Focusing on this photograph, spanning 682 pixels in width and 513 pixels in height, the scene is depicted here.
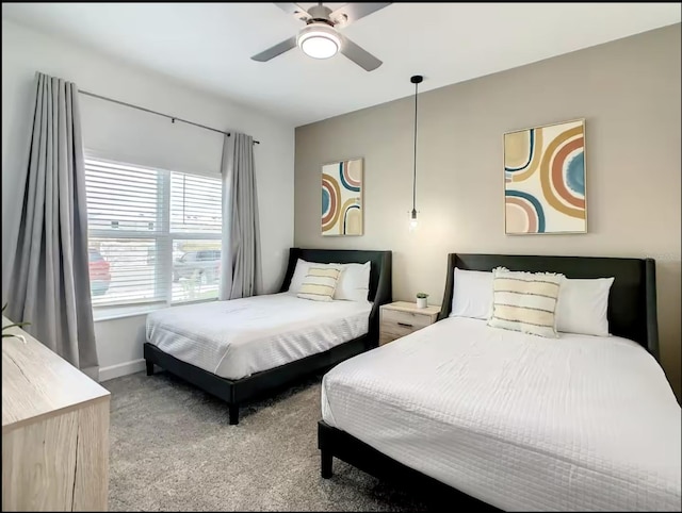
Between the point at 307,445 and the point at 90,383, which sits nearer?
the point at 90,383

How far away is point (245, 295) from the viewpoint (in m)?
3.76

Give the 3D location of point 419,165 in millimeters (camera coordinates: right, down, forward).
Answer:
(780, -907, 3412)

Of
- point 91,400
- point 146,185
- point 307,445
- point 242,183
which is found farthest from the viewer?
point 242,183

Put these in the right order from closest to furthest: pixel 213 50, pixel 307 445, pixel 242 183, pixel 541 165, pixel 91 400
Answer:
pixel 91 400, pixel 213 50, pixel 307 445, pixel 541 165, pixel 242 183

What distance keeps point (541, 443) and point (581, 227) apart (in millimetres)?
1527

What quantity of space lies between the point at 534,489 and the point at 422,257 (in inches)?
97.0

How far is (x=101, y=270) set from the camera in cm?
252

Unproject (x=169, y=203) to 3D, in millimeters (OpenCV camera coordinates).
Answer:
(-1622, -500, 3250)

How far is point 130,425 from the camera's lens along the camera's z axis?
210 centimetres

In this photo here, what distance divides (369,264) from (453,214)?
99 centimetres

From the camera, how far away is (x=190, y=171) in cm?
335

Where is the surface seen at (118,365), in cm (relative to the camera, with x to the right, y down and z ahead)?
(-187, 92, 289)

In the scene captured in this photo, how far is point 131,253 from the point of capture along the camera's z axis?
9.58ft

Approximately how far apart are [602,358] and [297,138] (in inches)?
151

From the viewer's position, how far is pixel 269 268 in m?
4.20

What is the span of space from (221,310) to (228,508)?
2.48 meters

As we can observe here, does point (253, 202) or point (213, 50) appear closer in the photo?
point (213, 50)

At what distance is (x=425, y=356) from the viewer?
188 cm

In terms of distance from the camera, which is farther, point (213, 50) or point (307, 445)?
point (307, 445)

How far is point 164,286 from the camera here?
10.5 feet

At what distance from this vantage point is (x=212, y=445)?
1896 mm

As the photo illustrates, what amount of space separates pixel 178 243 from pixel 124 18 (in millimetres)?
2879
